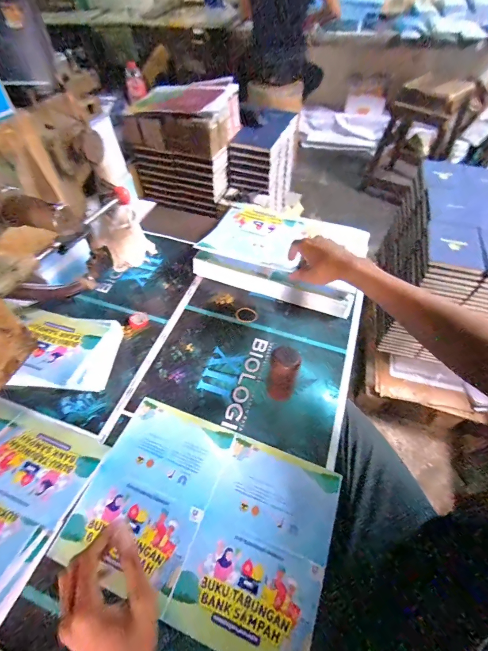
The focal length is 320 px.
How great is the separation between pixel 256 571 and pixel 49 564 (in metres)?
0.241

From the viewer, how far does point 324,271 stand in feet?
1.588

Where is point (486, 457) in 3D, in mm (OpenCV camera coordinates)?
(863, 470, 1129)

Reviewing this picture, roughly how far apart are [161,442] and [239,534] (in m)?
0.158

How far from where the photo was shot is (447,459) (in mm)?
1187

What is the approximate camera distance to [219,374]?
20.57 inches

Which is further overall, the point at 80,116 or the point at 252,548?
the point at 80,116

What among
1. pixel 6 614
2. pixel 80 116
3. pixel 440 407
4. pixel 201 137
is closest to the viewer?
pixel 6 614

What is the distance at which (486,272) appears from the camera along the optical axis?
928 millimetres

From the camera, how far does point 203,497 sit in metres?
0.413

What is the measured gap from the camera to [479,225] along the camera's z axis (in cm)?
104.5

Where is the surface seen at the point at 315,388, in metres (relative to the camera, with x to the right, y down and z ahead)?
(0.115, 0.101, 0.510)

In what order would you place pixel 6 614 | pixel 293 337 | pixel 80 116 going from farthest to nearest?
pixel 293 337
pixel 80 116
pixel 6 614

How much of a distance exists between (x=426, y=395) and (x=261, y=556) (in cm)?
105.1

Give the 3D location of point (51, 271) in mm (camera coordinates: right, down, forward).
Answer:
(-368, -103, 609)

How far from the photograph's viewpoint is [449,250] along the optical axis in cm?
102.9

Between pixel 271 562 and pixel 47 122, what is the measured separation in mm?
593

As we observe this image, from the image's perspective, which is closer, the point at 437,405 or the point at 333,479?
the point at 333,479

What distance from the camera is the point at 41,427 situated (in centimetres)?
45.9

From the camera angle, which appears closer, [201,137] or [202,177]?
[201,137]

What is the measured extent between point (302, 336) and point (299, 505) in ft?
0.880

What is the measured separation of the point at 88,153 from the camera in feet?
1.482

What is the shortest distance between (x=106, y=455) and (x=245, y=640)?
0.877 ft
